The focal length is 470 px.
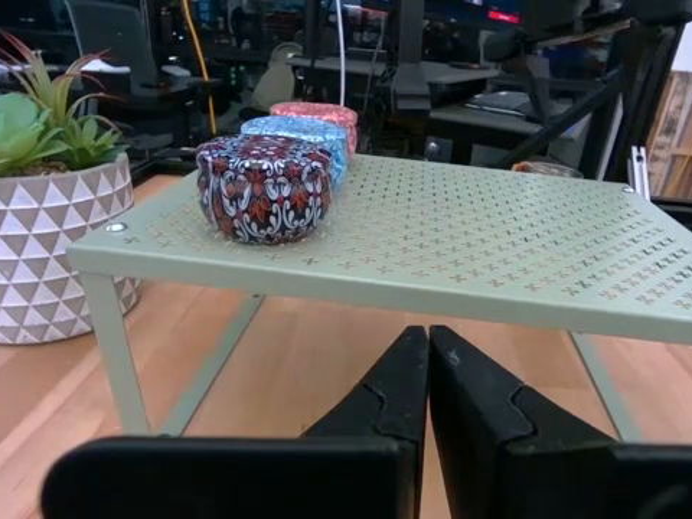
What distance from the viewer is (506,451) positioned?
55 millimetres

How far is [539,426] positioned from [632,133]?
0.755 meters

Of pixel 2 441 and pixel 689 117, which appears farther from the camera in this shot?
pixel 689 117

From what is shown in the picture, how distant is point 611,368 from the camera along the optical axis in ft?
1.190

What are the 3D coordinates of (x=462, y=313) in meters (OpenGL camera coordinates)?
(0.047, -0.022, -0.184)

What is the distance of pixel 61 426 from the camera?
285 millimetres

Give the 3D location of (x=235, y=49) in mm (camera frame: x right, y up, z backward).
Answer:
(-586, 1123, -2547)

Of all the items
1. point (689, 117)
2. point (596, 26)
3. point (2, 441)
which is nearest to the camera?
point (2, 441)

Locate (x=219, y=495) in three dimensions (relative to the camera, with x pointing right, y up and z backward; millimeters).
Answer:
(-10, -18, -36)

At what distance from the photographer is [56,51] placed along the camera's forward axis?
108.86 inches

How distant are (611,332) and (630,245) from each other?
3.21 inches

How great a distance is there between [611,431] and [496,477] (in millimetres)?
300

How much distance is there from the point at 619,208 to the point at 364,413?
298 mm

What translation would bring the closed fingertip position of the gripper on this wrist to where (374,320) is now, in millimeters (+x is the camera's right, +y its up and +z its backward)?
(7, -33, -292)

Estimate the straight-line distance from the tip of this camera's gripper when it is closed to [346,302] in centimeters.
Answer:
8.2

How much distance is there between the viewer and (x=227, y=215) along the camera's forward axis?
196mm

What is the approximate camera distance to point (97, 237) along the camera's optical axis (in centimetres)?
20.7

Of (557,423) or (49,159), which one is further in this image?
(49,159)

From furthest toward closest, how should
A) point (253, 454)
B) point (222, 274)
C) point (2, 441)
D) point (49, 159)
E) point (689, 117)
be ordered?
1. point (689, 117)
2. point (49, 159)
3. point (2, 441)
4. point (222, 274)
5. point (253, 454)

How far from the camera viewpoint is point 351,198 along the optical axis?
0.884ft

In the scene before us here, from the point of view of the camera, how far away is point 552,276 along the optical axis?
0.655ft

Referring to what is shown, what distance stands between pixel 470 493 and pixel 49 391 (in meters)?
0.323

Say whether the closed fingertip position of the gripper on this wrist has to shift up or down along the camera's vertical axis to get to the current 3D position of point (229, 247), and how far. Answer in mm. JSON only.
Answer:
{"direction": "up", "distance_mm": 25}

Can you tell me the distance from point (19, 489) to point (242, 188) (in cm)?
20.1

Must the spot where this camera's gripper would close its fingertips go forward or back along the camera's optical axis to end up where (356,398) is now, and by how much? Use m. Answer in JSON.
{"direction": "back", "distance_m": 0.039}

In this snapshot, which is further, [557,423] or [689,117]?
[689,117]

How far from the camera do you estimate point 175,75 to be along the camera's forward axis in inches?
80.96
